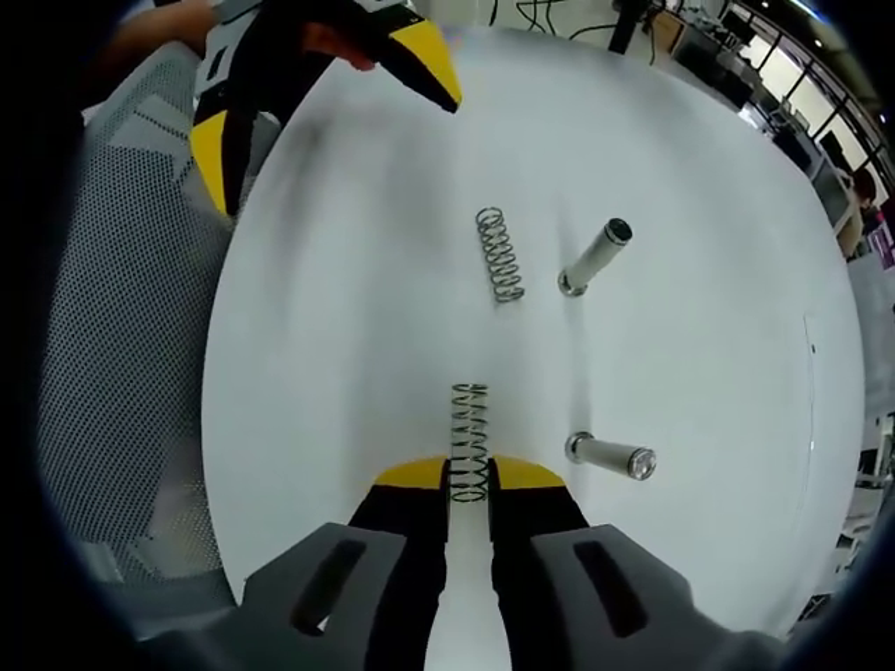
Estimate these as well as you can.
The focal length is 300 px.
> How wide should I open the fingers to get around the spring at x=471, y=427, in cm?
1.7 cm
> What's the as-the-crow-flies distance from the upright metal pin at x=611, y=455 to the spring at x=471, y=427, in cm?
6.6 cm
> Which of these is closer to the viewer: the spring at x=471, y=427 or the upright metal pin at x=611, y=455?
the upright metal pin
